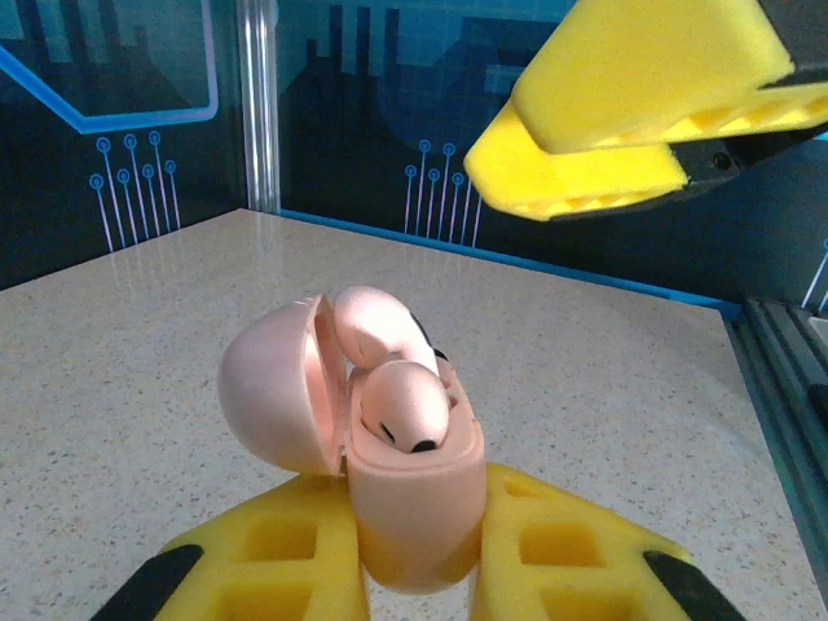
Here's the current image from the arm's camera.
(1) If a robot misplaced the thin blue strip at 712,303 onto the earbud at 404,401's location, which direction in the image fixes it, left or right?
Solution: right
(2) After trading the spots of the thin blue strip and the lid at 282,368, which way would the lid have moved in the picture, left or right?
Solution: right
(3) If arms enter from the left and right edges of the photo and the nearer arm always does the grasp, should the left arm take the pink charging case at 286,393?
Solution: yes
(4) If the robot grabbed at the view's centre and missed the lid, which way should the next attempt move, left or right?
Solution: left
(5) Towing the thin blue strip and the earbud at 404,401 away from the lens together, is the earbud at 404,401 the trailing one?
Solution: yes
